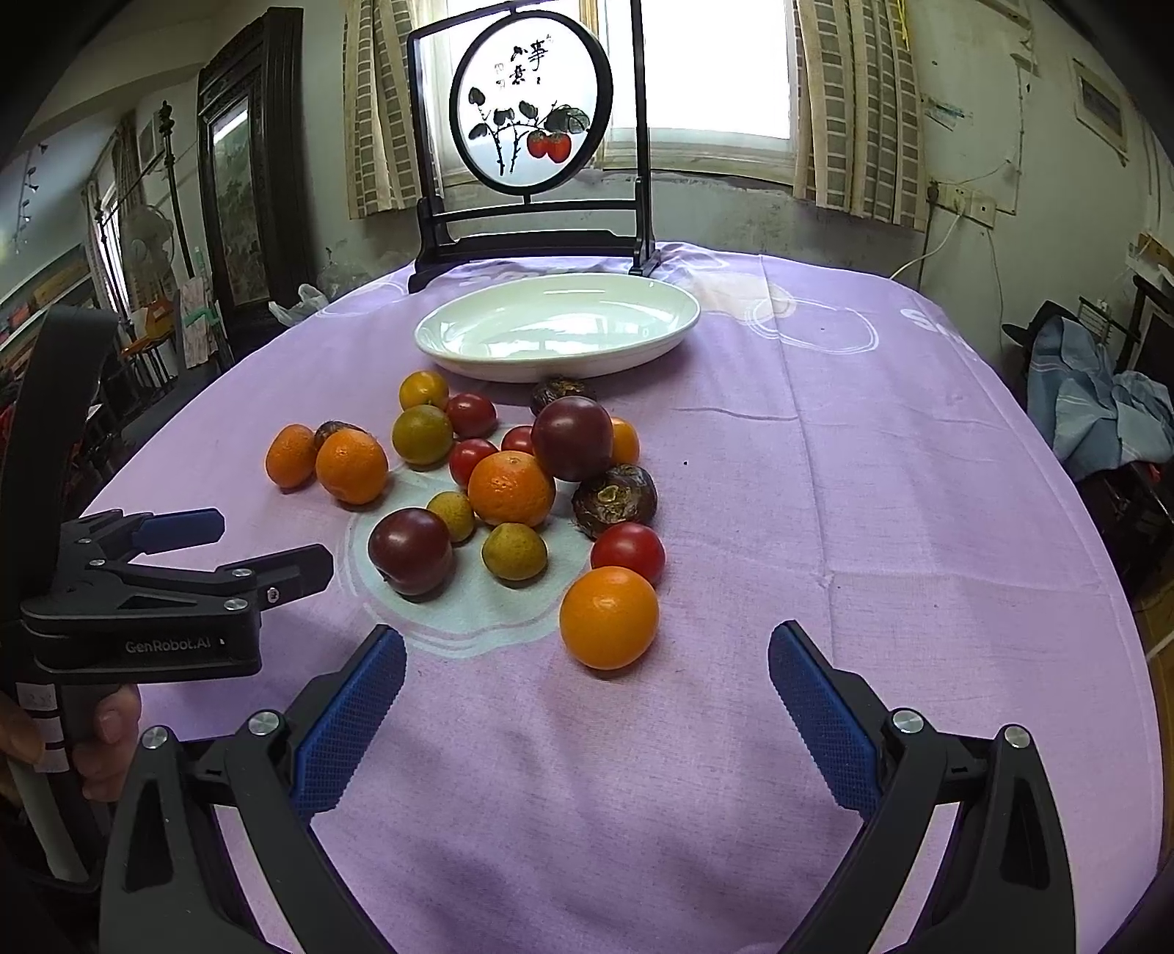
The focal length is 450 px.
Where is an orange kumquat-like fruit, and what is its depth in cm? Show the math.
Location: (607, 616)
Opposite edges: (609, 565), (609, 671)
Apparent size = 671 - 565 = 106 px
Real size: about 3.9 cm
Depth = focal length * real size / apparent size = 450 * 3.9 / 106 = 16.6 cm
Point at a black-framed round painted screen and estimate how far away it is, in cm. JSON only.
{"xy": [530, 119], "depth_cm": 44.4}
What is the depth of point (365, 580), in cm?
20.4
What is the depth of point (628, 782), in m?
0.133
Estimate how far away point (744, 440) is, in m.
0.276
